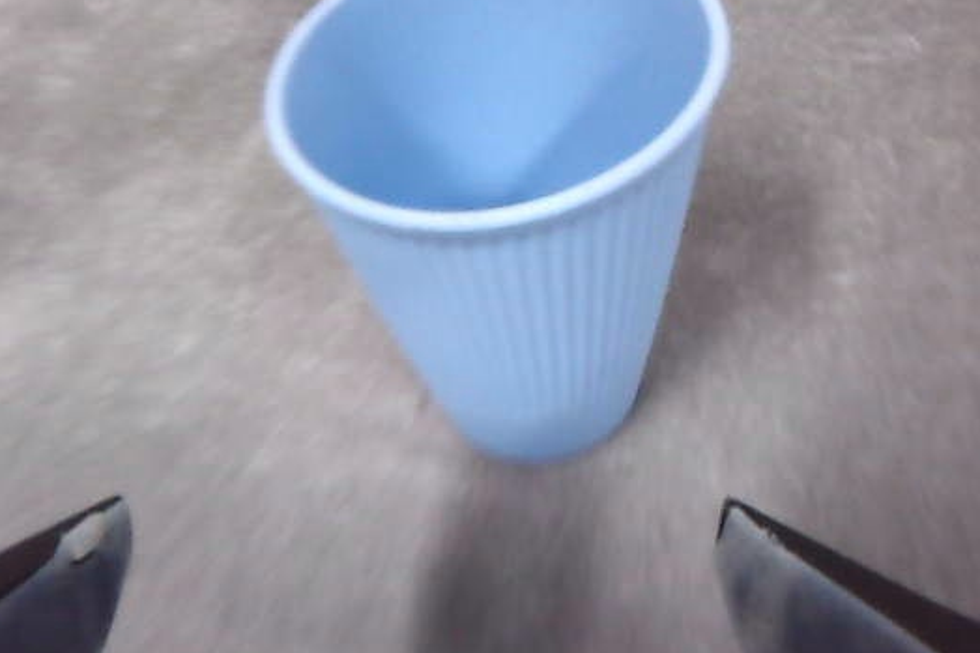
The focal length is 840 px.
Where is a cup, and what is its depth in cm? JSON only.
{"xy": [485, 107], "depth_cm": 19.2}
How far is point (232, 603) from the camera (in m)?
0.21
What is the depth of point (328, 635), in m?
0.21
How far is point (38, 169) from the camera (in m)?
0.33
